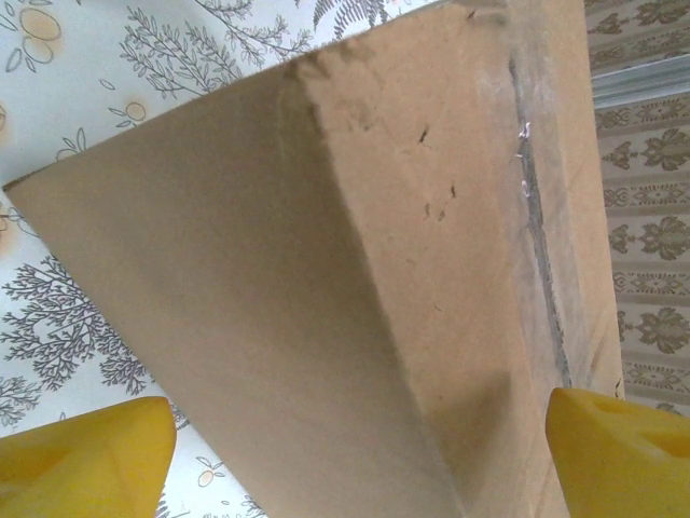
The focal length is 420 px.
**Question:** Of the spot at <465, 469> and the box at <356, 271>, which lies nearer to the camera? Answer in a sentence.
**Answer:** Comparing the spot at <465, 469> with the box at <356, 271>, the nearer to the camera is the box at <356, 271>.

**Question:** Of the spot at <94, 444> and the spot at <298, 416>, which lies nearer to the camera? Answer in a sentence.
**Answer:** Comparing the spot at <94, 444> with the spot at <298, 416>, the nearer to the camera is the spot at <94, 444>.

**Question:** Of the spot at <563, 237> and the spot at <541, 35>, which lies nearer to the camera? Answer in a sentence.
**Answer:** Comparing the spot at <563, 237> with the spot at <541, 35>, the nearer to the camera is the spot at <541, 35>.

